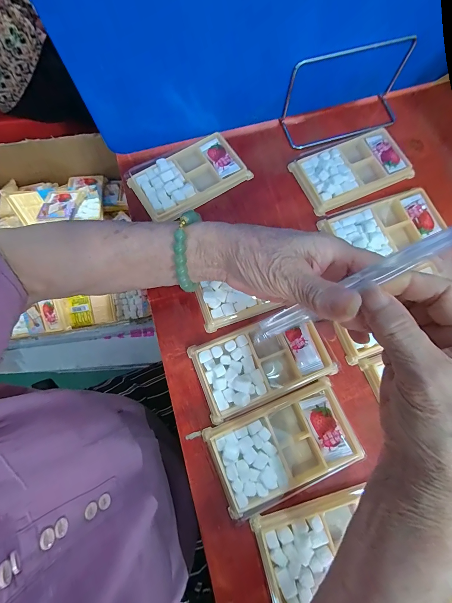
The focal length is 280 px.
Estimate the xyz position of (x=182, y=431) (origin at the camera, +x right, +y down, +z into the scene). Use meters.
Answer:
(-0.043, 0.130, 0.278)

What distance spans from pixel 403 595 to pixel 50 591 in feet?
0.712

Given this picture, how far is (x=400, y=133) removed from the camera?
1.238 ft

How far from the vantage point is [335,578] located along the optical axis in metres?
0.180

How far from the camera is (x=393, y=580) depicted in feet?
0.473

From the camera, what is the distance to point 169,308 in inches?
12.28

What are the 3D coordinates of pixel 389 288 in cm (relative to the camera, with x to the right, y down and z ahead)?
(9.6, -0.7, 16.4)

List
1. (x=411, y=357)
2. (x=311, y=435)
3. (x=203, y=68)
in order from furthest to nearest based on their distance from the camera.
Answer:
(x=203, y=68) > (x=311, y=435) > (x=411, y=357)

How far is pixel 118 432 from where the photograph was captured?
300mm

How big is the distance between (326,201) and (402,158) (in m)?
0.115

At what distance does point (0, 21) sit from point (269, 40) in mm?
535

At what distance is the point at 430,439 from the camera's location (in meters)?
0.135

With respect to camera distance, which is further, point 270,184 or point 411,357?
point 270,184

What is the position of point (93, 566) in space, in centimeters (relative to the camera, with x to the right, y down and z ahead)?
(-10.0, 19.9, 21.0)

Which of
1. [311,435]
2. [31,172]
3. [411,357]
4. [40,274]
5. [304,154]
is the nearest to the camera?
[411,357]

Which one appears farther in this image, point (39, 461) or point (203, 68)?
point (203, 68)

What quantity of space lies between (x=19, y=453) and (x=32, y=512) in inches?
1.68

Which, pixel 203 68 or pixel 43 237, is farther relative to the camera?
pixel 203 68

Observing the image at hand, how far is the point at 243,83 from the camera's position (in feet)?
1.101

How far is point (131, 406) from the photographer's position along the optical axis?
41.2cm

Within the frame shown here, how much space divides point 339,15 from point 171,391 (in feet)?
1.374

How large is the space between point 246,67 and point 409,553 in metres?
0.440

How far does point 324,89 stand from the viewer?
1.139 ft
